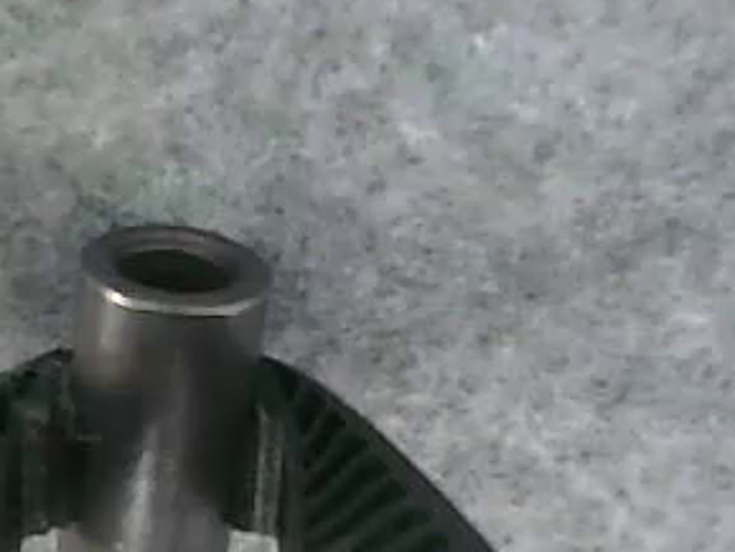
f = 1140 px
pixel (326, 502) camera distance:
4.2 inches.
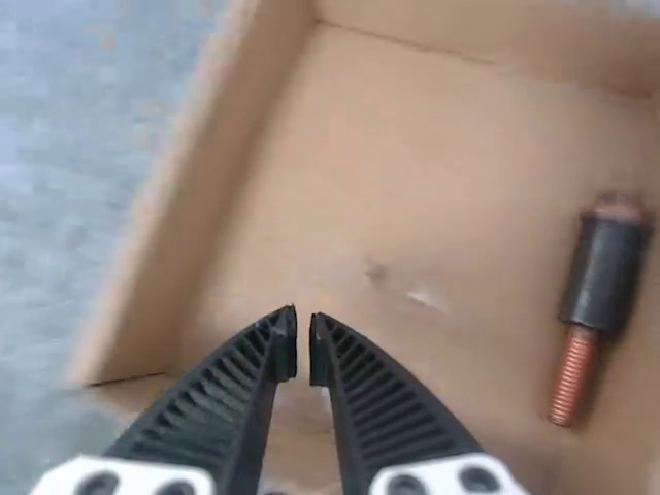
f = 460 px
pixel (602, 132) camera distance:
7.7 inches.
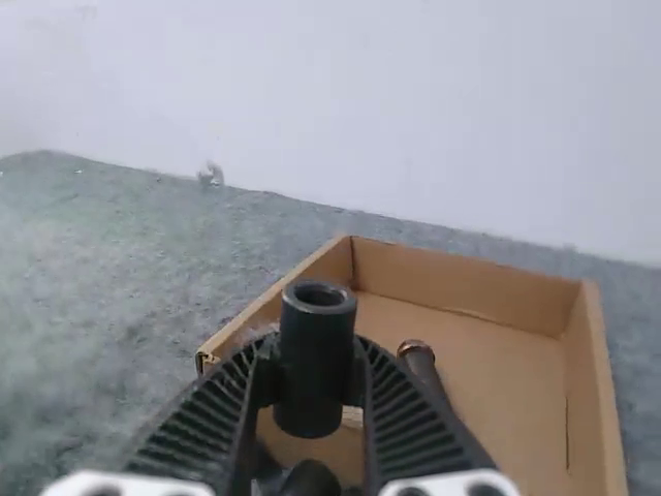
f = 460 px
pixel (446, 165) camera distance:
17.7 inches.
